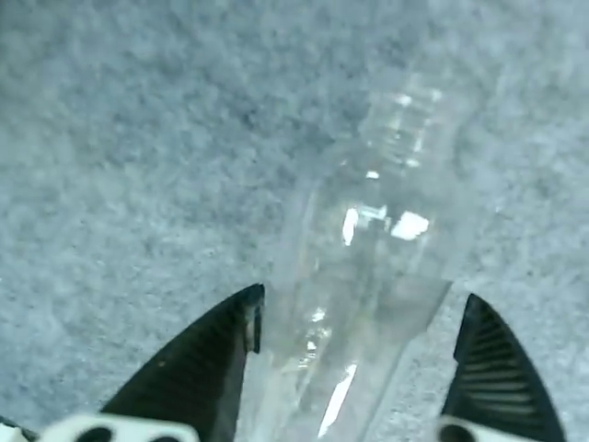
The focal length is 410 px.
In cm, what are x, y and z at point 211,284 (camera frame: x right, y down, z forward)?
(-3.1, 2.1, 13.7)

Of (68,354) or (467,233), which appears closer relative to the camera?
(467,233)

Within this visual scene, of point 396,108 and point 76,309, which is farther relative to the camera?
point 76,309

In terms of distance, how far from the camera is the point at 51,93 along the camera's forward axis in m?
0.111

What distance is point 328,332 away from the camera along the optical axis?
13.1cm

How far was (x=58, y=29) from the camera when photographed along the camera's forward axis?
10.3 centimetres

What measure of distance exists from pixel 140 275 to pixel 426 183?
95 millimetres

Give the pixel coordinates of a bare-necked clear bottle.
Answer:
[376, 229]

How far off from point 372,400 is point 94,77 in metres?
0.133

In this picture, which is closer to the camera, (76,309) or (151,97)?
(151,97)

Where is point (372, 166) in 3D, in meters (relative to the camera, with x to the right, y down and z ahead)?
(0.018, -0.015, 0.110)

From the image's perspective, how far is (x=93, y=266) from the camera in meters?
0.138

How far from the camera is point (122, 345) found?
0.511 ft

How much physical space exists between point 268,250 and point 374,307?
0.036 m

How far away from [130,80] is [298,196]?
0.053 m

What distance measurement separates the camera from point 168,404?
8.0cm

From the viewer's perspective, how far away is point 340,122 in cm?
10.6

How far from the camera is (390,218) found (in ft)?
0.365
